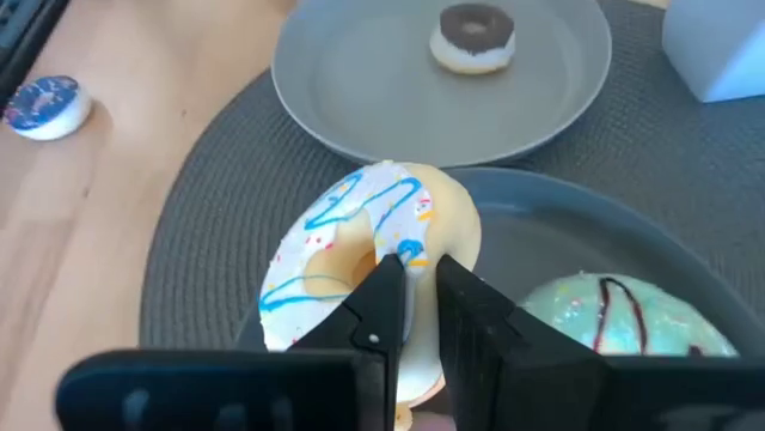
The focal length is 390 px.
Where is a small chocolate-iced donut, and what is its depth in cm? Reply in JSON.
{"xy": [473, 35], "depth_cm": 22.1}
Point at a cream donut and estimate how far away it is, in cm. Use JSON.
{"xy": [397, 208], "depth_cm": 11.8}
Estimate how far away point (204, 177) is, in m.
0.224
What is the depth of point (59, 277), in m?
0.204
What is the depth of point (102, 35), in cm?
31.8
